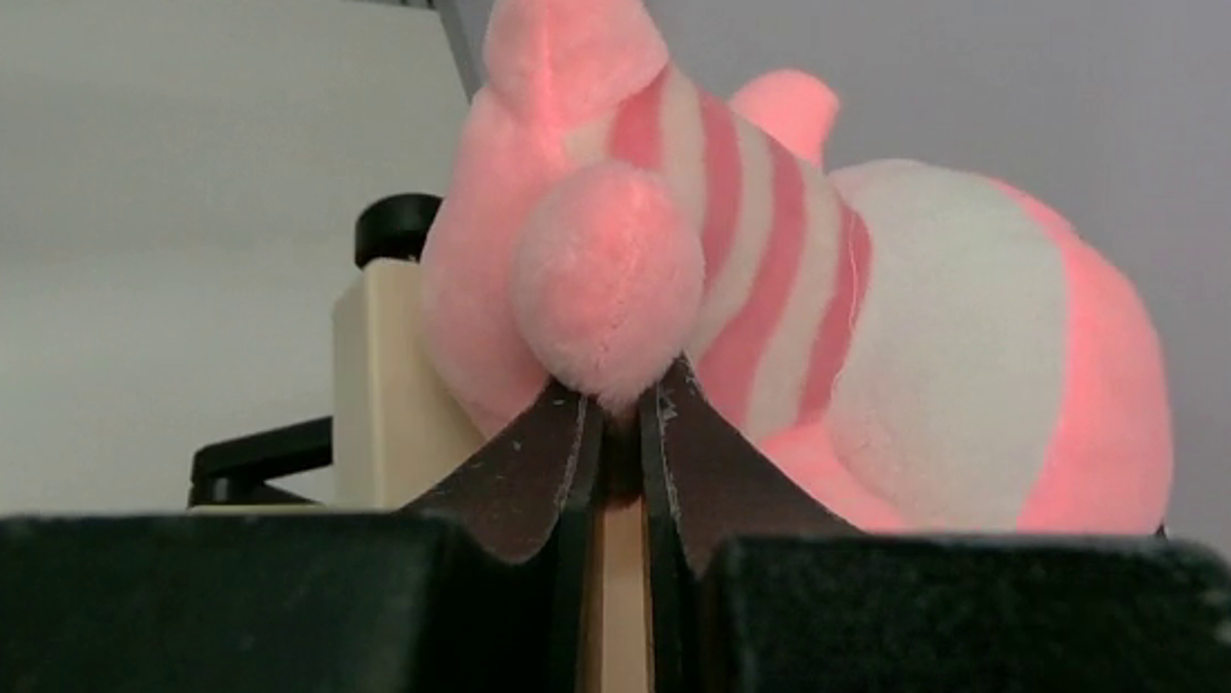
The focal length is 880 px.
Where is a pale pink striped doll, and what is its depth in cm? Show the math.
Position in the image: (910, 331)
Edges: (456, 164), (1155, 341)
Apparent size = sqrt((1155 - 456)**2 + (341 - 164)**2) = 721 px
Actual size ~ 13.4 cm
Distance = focal length * actual size / apparent size = 880 * 13.4 / 721 = 16.4 cm
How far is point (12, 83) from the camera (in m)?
0.61
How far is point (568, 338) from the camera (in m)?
0.11
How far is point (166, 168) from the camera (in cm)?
63.7
